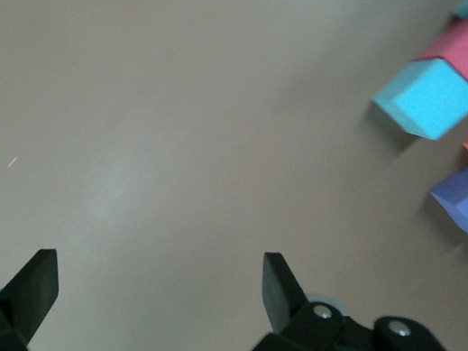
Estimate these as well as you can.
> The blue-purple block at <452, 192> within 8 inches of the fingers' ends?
no
